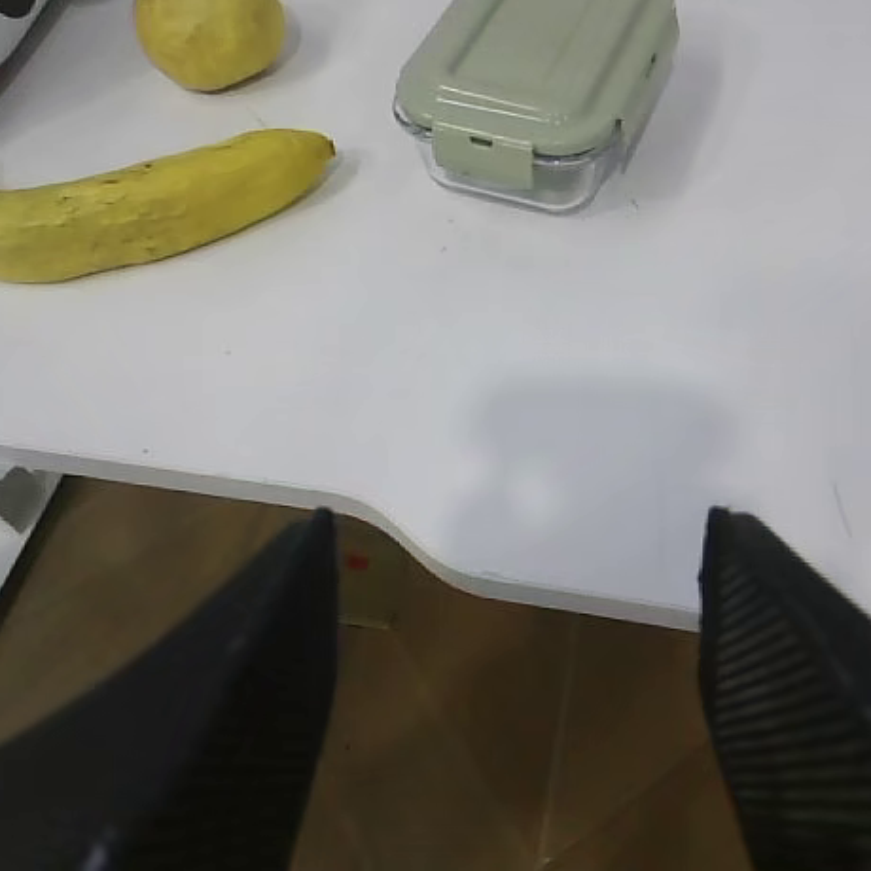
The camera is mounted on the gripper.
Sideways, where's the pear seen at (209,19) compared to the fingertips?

I'd say 14.3 centimeters to the left.

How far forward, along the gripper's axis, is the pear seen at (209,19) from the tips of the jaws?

The pear seen at (209,19) is 39.9 centimeters ahead.

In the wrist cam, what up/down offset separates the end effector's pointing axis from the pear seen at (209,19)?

4.4 centimeters up.

